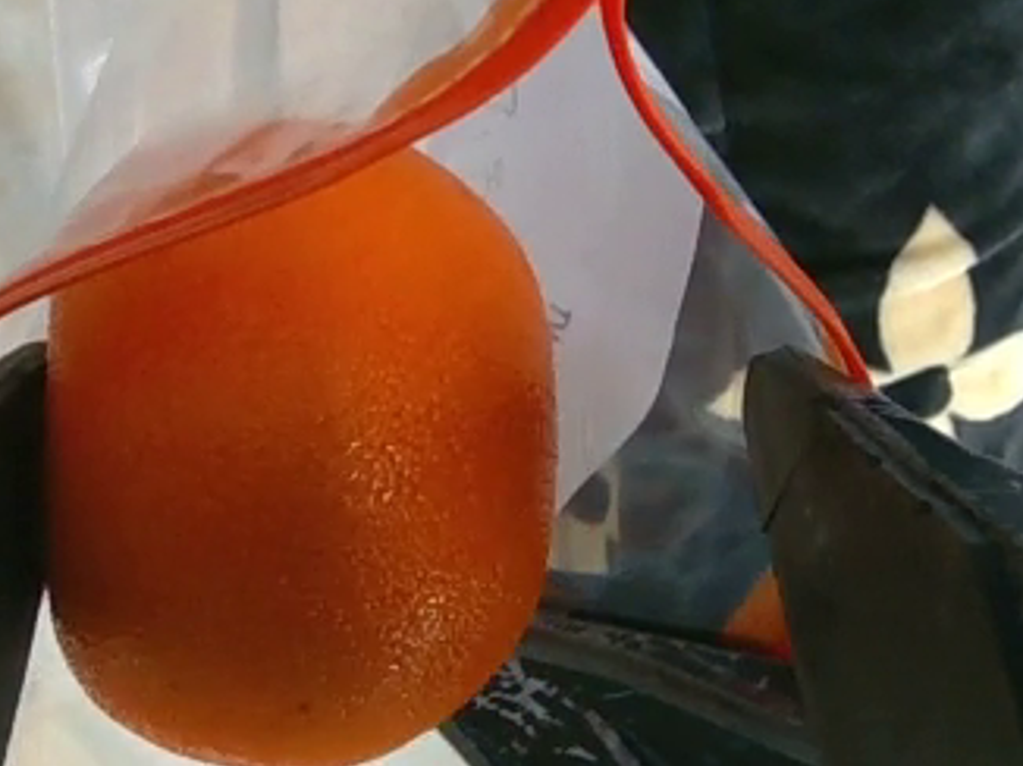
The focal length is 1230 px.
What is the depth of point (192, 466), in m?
0.121
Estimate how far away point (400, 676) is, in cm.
12.6
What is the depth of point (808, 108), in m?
0.467
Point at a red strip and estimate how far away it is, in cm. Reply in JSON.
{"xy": [422, 111], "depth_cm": 12.8}
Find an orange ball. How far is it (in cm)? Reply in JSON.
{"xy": [296, 456], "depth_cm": 12.1}
